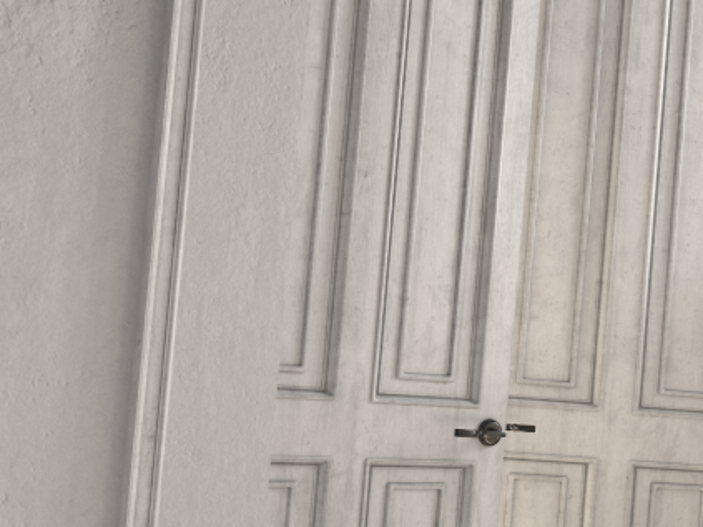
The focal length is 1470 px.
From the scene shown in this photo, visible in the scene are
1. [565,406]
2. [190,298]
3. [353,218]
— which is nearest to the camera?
[190,298]

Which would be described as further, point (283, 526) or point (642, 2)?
point (642, 2)

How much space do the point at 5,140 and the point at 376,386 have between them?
123 centimetres

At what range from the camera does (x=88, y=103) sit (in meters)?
3.65

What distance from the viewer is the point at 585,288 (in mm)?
4835

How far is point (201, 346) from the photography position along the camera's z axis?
381 centimetres

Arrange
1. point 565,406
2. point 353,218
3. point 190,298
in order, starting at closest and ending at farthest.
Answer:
point 190,298 → point 353,218 → point 565,406

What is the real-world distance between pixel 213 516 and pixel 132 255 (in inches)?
27.8

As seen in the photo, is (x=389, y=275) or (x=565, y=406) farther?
(x=565, y=406)

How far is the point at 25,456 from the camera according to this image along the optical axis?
3.57 meters

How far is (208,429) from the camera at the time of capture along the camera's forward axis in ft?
12.5

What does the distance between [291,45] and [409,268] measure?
0.71m

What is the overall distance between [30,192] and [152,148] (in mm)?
330

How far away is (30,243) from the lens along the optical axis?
3.58m

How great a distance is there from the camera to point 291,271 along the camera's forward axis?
3.99 meters

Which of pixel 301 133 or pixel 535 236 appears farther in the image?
pixel 535 236

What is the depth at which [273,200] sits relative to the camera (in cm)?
392

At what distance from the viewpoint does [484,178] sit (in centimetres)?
432

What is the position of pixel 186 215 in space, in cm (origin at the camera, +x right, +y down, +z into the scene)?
(-41, -12, 379)

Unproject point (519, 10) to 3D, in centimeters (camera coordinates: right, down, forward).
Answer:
(50, -75, 436)

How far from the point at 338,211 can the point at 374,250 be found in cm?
15

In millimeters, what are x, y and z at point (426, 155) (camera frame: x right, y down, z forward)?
(215, -309, 4213)

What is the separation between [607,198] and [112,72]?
6.13ft
